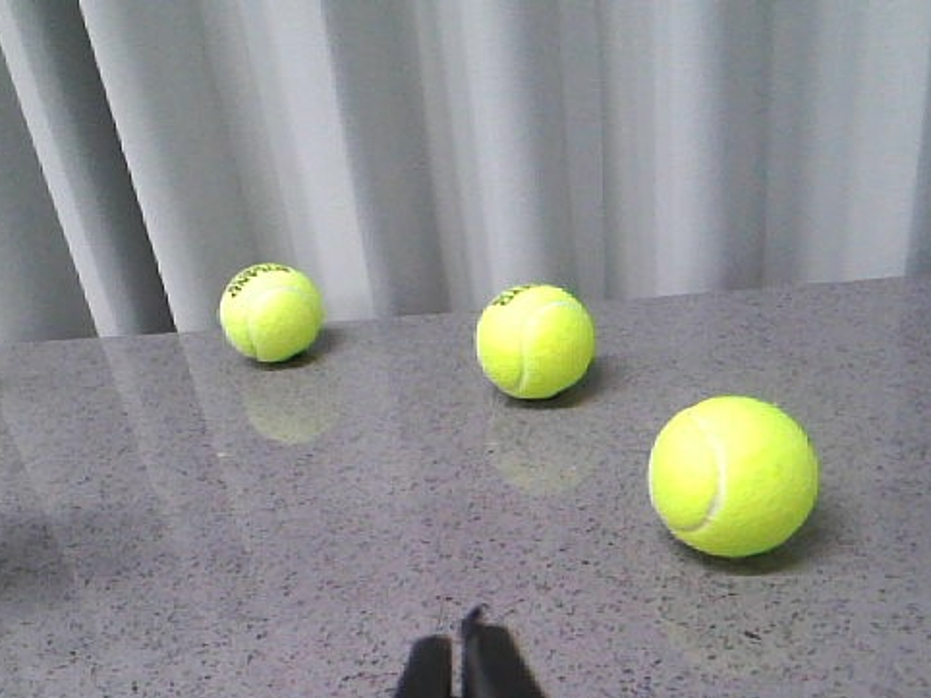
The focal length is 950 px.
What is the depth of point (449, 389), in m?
0.579
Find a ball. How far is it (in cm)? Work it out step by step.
Position in the image: (733, 463)
Endpoints: (649, 477), (818, 477)
Size in the image = 818 - 649 = 169 px
True size ≈ 6.5 cm
Depth = focal length × true size / size in the image = 950 × 6.5 / 169 = 36.5 cm
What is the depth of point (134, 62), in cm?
65.3
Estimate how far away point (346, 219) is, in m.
0.683
